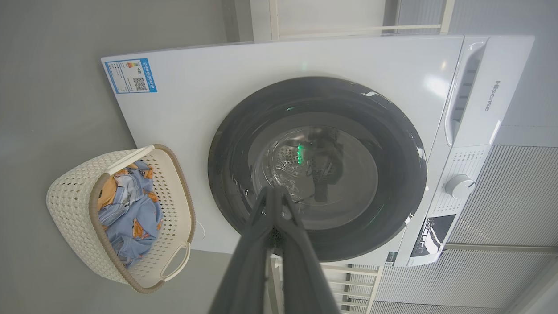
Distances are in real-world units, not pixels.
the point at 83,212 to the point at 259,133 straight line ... 0.318 m
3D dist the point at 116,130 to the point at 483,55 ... 0.735 m
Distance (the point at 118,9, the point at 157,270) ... 0.613 m
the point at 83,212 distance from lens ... 0.339 m
